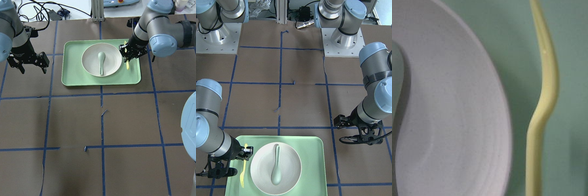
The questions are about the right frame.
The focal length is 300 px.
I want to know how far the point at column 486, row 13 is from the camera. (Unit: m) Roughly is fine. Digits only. 0.20
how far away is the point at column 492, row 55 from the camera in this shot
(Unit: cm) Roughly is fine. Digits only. 20
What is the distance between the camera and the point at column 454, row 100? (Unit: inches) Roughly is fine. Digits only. 8
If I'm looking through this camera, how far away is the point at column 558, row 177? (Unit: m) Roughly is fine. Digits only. 0.19
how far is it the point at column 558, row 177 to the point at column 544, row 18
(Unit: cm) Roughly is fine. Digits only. 10
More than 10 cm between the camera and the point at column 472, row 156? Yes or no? Yes
